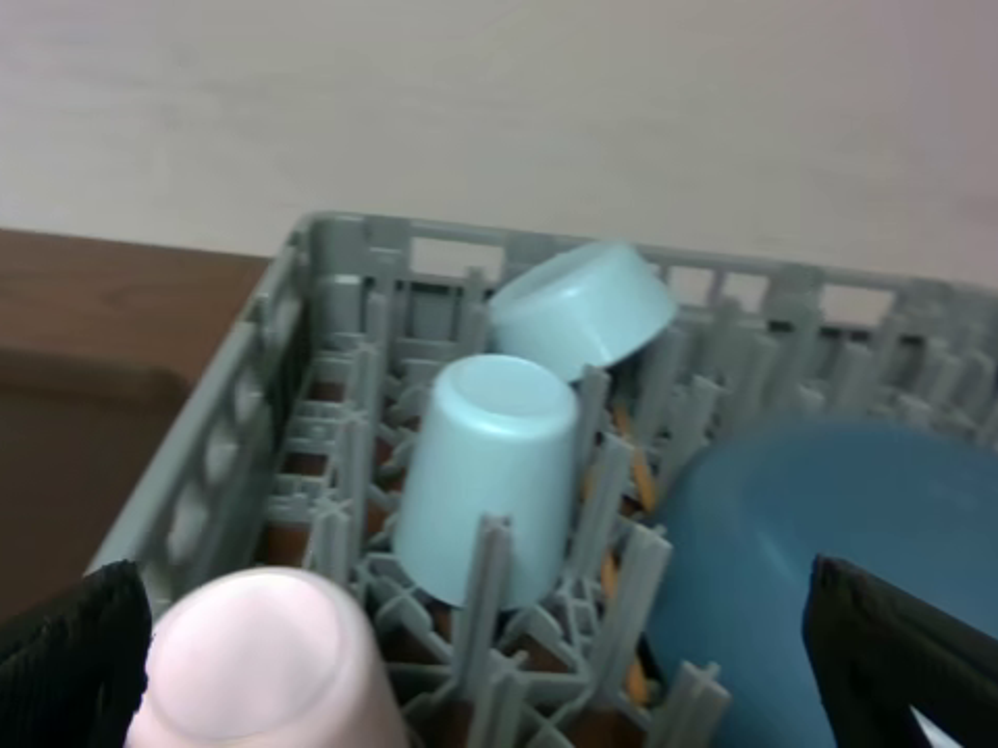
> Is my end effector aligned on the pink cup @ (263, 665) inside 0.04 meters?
No
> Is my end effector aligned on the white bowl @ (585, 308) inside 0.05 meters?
No
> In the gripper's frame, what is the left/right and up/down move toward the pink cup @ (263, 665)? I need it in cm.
The sideways and vertical offset from the gripper's axis to the pink cup @ (263, 665) is 4.6 centimeters left and 5.6 centimeters down.
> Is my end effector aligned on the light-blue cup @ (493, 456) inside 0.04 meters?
No
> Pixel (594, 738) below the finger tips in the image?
Yes.
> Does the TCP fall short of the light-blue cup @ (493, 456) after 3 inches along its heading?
Yes
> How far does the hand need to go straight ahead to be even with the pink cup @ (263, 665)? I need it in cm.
The pink cup @ (263, 665): 4.1 centimeters.
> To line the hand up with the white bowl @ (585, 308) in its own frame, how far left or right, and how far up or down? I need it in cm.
The alignment correction needed for the white bowl @ (585, 308) in the tool frame is 6.3 centimeters right and 4.6 centimeters down.
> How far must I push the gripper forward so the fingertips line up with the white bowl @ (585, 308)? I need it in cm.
26.3 centimeters or so.
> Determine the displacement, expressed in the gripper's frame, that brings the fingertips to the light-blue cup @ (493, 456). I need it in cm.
Shift 1.1 centimeters right, 5.6 centimeters down and 13.5 centimeters forward.
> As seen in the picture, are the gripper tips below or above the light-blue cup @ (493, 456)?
In the picture, the gripper tips are below the light-blue cup @ (493, 456).
